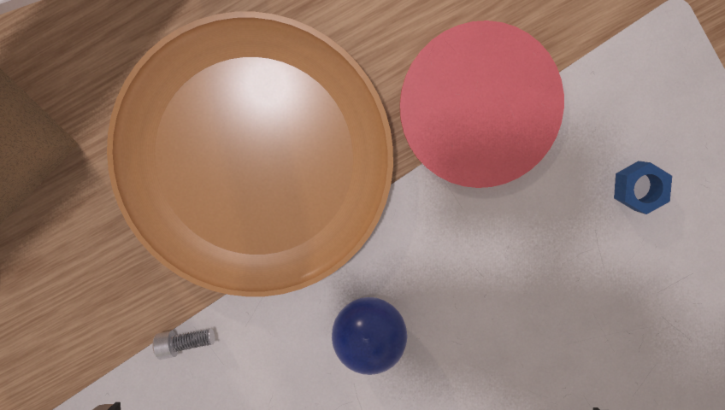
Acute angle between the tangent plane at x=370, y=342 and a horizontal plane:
11 degrees
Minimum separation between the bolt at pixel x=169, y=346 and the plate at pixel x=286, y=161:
2.6 centimeters
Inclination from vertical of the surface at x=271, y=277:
64 degrees
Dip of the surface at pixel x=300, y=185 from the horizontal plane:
0 degrees
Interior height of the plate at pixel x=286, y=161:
1.1 centimeters
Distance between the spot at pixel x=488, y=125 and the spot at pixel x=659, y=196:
10.4 centimeters
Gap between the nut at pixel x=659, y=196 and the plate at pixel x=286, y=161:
13.2 centimeters
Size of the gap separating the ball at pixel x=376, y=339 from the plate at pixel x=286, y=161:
2.0 centimeters
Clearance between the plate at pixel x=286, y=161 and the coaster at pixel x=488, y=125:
1.2 centimeters
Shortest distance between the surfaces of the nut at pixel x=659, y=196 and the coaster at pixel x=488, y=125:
4.3 centimeters
